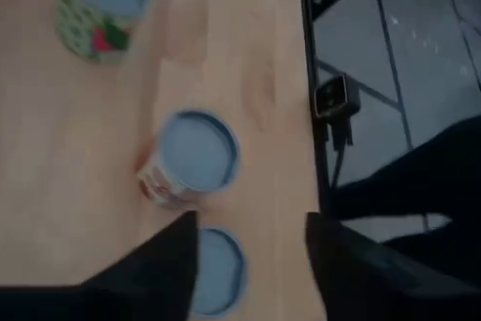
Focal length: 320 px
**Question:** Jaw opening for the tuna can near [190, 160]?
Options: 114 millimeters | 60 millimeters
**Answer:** 60 millimeters

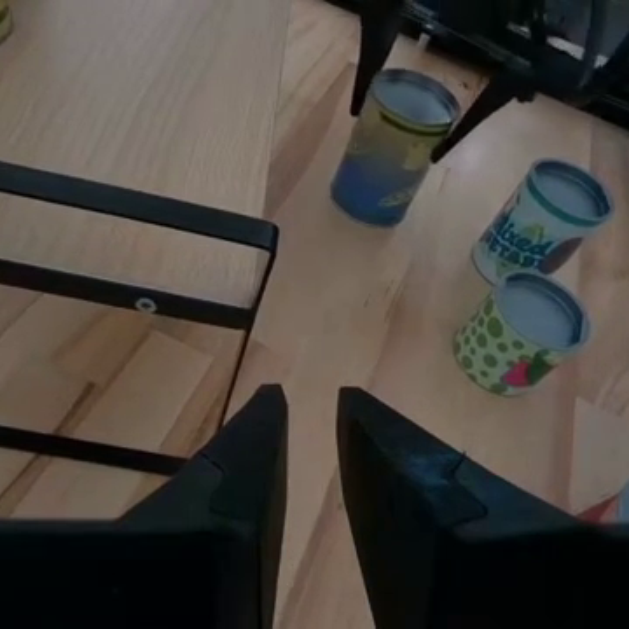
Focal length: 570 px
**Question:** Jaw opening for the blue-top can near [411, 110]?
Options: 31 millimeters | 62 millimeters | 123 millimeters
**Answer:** 62 millimeters

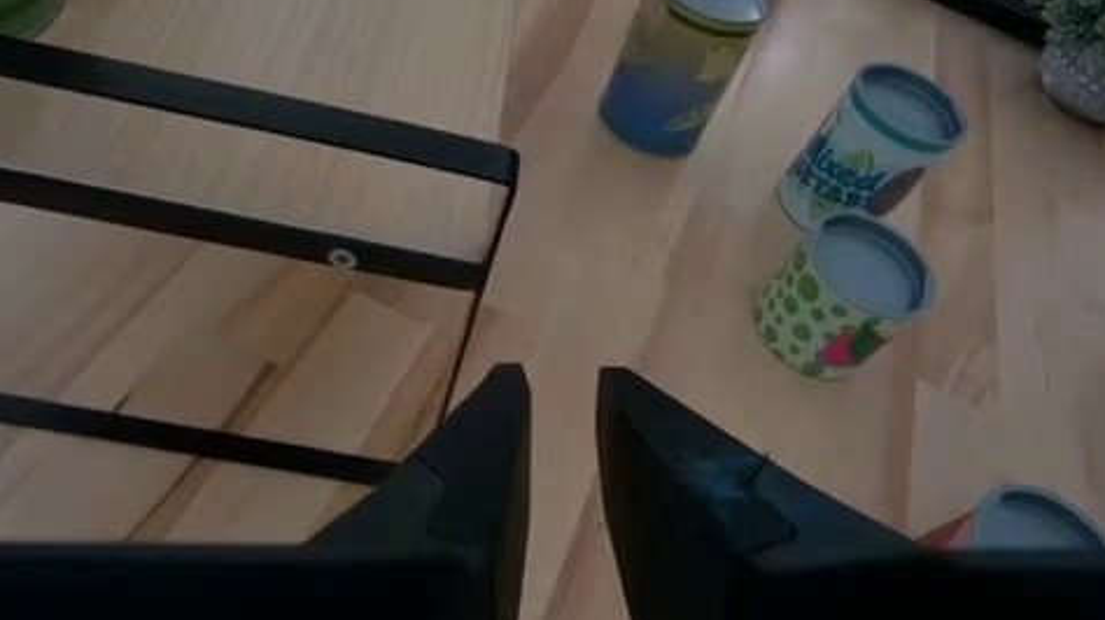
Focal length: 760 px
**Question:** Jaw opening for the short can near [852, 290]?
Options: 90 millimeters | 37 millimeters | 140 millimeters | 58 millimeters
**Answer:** 58 millimeters

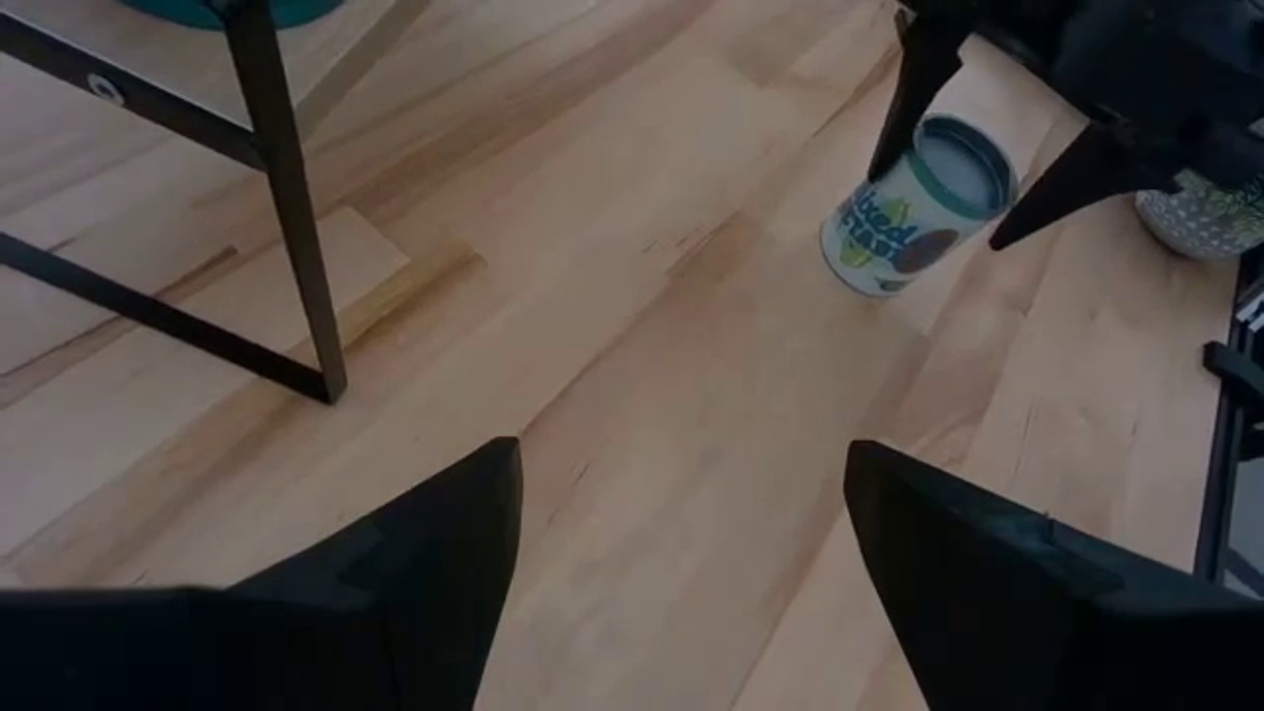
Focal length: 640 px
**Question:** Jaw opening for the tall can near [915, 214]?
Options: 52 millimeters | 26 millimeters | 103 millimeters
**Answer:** 52 millimeters

